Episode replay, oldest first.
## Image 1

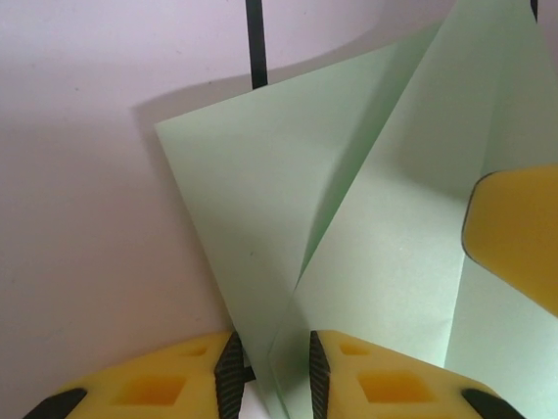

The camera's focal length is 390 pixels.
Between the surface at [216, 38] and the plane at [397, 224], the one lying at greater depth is the plane at [397, 224].
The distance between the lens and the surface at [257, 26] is 8.6 centimetres.
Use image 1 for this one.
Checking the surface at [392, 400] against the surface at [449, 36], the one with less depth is the surface at [392, 400].
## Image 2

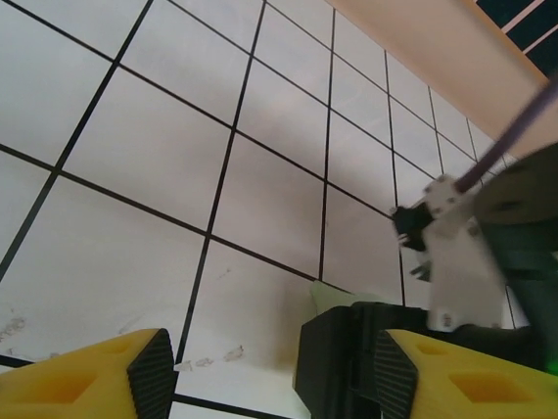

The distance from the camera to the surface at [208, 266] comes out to 25.1 centimetres.
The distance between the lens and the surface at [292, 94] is 38.4 centimetres.
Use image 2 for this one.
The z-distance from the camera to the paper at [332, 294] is 30.7 centimetres.
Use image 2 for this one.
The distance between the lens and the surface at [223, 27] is 36.2 centimetres.
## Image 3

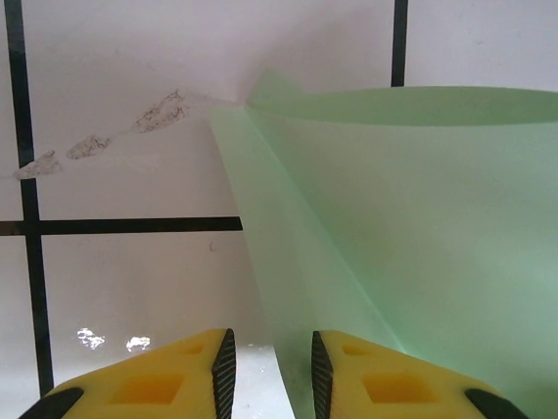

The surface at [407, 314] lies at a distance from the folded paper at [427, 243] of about 2.4 centimetres.
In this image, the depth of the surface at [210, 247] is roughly 10.9 centimetres.
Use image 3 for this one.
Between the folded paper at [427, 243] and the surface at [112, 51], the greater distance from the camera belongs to the folded paper at [427, 243].
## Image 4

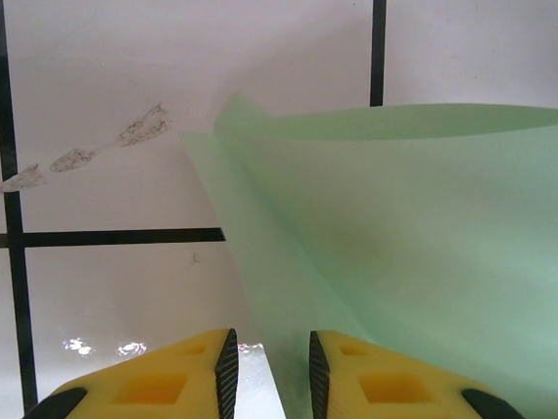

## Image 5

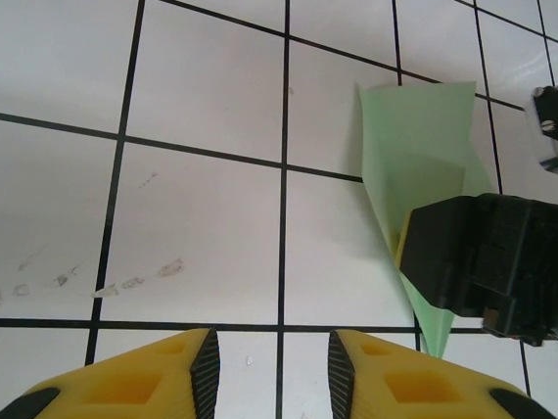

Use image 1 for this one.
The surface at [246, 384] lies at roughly 9.5 centimetres from the camera.
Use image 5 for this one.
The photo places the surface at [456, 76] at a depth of 34.2 centimetres.
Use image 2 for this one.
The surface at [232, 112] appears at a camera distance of 32.3 centimetres.
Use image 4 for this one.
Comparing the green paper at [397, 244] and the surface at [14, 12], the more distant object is the green paper at [397, 244].
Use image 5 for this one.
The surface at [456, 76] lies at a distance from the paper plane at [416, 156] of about 10.2 centimetres.
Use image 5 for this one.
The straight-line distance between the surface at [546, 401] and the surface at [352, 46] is 30.7 centimetres.
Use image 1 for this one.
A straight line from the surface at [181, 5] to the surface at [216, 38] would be 0.9 centimetres long.
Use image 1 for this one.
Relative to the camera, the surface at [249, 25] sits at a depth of 8.5 centimetres.
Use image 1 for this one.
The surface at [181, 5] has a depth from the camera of 7.8 centimetres.
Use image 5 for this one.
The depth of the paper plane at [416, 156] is 29.7 centimetres.
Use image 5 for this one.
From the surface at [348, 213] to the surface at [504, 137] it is 19.0 centimetres.
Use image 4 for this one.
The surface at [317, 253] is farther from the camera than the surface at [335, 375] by 4.7 centimetres.
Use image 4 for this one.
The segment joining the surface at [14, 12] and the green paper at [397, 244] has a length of 12.0 centimetres.
